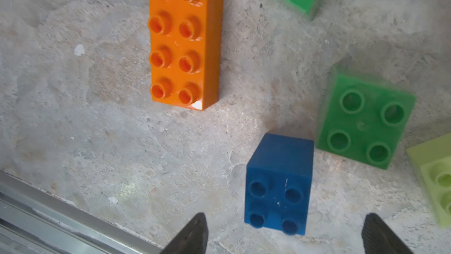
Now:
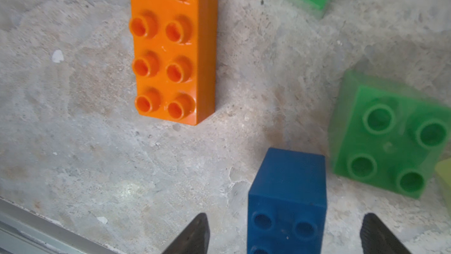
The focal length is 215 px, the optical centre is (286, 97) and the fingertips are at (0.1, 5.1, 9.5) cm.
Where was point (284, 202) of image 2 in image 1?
[276, 173]
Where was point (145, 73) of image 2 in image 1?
[160, 64]
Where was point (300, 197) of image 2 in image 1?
[290, 170]
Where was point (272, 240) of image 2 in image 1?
[266, 206]
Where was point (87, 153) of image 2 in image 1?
[102, 138]
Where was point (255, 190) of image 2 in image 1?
[251, 164]
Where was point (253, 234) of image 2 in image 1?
[250, 200]
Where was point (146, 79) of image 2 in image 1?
[160, 69]
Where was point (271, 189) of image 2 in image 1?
[266, 162]
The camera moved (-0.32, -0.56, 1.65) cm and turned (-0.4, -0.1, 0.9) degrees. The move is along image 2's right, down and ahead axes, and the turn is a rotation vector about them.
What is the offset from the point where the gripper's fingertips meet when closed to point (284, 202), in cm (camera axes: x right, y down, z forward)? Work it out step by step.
Same point in image 1: (276, 173)
Lens distortion: small
Corrected for the turn = (276, 173) rotated by (0.4, 0.1, -0.9) degrees = (278, 171)
Parallax in y = 171 − 202 = -31 px
Pixels from centre = 171 − 97 = 74 px
Depth = (focal length × move down − pixels from centre × move ahead) / parallax = (215 × (-0.56) − 74 × 1.65) / (-31) = (-120.4 − 122.1) / (-31) = -242.5 / (-31) = 7.8 cm
Right of the camera ≈ -0.1 cm
Down from the camera ≈ 3.5 cm
Offset = (right, down, depth) − fingertips = (-0.1, 3.5, 7.8) − (0.1, 5.1, 9.5) = (-0.2, -1.6, -1.7) cm
Between the fingers? no
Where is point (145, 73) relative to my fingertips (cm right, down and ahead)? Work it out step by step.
Same point in image 1: (160, 64)
Lens distortion: small
Corrected for the turn = (160, 64) rotated by (0.4, 0.1, -0.9) degrees = (160, 64)
Parallax in x = 160 − 145 = 15 px
Pixels from centre = 160 − 286 = -126 px
Depth = (focal length × move right − pixels from centre × move ahead) / parallax = (215 × (-0.32) − (-126) × 1.65) / 15 = (-68.8 − (-207.9)) / 15 = 139.1 / 15 = 9.3 cm
Right of the camera = (x − centre x) × depth / focal length = (145 − 286) × 9.3 / 215 = -6.1 cm
Down from the camera = (y − centre y) × depth / focal length = (73 − 97) × 9.3 / 215 = -1.0 cm
Offset = (right, down, depth) − fingertips = (-6.1, -1.0, 9.3) − (0.1, 5.1, 9.5) = (-6.2, -6.1, -0.2) cm
Between the fingers? no
